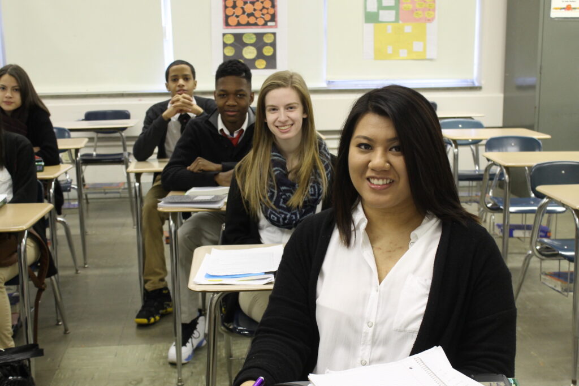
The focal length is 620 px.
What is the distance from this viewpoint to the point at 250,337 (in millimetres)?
1894

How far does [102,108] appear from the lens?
632 cm

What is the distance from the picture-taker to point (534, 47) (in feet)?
19.1

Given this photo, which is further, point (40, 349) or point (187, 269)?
point (187, 269)

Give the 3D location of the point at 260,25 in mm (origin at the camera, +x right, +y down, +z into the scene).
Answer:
(-293, -1681, 6223)

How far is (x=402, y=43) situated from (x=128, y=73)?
282 cm

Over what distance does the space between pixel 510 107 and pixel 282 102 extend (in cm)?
469

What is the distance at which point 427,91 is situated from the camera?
6.44 metres

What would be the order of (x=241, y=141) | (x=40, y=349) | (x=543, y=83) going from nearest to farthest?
(x=40, y=349) < (x=241, y=141) < (x=543, y=83)

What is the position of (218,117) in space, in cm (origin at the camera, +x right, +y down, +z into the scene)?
(-35, -37, 304)

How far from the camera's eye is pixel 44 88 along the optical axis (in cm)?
627

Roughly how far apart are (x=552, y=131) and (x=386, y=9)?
6.59 feet

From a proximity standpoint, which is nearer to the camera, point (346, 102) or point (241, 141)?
point (241, 141)

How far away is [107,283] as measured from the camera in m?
3.77

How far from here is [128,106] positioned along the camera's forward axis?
6.30m

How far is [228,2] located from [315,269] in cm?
535

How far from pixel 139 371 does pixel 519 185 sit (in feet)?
14.8

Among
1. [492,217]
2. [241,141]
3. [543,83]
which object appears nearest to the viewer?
[241,141]

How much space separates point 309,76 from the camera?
21.0ft

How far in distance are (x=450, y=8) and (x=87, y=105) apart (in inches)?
151

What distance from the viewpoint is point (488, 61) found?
21.2ft

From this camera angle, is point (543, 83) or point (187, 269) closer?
point (187, 269)

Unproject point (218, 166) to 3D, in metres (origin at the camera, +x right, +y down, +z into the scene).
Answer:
(-0.34, -0.13, 2.97)
